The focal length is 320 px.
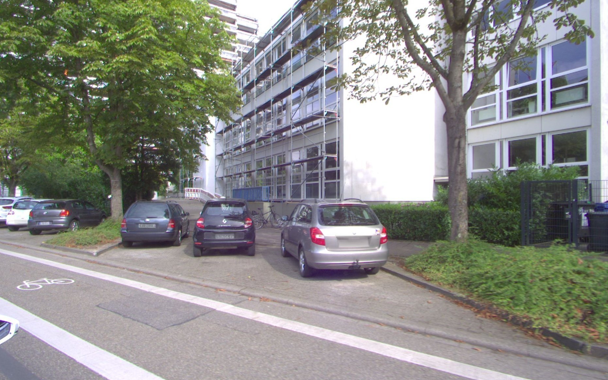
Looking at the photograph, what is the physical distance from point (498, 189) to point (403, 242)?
3346mm

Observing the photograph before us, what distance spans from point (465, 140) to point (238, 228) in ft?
18.7

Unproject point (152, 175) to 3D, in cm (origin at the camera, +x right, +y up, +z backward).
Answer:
(-936, 87, -1983)

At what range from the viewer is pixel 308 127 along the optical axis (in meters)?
18.6

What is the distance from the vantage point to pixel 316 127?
1728 centimetres

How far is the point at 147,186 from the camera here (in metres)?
20.2

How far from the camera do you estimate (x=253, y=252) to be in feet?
28.5

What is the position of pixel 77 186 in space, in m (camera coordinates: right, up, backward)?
(-17.95, 0.31, -25.48)

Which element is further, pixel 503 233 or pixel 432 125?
pixel 432 125

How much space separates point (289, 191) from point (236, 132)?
9396 mm

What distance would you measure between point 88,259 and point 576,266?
32.6 ft

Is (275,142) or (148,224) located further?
(275,142)

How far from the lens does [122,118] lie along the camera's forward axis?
13.2 m

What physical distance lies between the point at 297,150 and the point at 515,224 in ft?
39.1

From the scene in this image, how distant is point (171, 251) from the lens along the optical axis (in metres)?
9.35

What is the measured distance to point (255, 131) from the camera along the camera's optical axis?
71.7 feet

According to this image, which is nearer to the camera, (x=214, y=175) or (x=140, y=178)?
(x=140, y=178)

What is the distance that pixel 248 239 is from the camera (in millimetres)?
8501

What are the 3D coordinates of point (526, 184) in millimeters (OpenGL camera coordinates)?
(6753, 161, -9771)

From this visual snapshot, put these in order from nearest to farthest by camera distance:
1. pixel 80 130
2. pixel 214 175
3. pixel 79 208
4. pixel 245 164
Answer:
1. pixel 79 208
2. pixel 80 130
3. pixel 245 164
4. pixel 214 175

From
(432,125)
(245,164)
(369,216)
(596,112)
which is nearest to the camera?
(369,216)

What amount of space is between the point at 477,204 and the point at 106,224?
14169 millimetres

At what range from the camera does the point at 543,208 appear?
417 inches
